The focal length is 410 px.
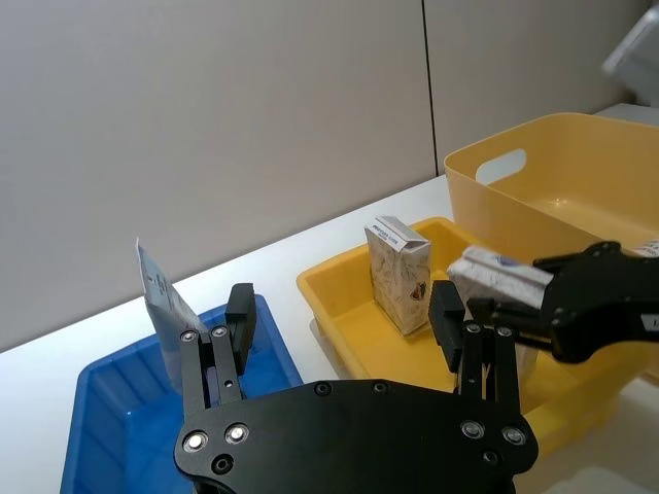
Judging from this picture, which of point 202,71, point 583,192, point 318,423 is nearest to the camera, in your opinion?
point 318,423

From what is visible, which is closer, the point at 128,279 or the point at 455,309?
the point at 455,309

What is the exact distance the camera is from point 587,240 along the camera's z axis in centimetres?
30.0

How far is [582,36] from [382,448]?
0.857 m

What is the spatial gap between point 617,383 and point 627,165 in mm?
290

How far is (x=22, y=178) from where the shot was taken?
0.417 m

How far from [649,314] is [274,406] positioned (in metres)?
0.169

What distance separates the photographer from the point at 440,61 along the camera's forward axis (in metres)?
0.603

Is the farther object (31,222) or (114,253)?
(114,253)

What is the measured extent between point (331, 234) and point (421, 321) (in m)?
0.245

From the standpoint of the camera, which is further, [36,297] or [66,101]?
[36,297]

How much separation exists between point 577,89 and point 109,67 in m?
0.790

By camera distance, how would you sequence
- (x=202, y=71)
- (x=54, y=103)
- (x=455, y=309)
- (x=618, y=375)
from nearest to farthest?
(x=455, y=309), (x=618, y=375), (x=54, y=103), (x=202, y=71)

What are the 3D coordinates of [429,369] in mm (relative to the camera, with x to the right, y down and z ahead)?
(91, 109, 363)

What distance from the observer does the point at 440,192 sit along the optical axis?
66.3 centimetres

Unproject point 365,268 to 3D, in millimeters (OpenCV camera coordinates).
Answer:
(39, 20, 428)

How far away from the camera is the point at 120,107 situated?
43.2 cm

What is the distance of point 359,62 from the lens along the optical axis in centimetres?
54.3

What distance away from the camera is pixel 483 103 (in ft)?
2.232

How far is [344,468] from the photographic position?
0.102 m

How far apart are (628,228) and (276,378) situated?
421 millimetres

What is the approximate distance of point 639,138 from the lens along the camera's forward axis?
1.345 ft

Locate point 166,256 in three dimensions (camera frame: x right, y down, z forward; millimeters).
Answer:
(-214, 11, 534)
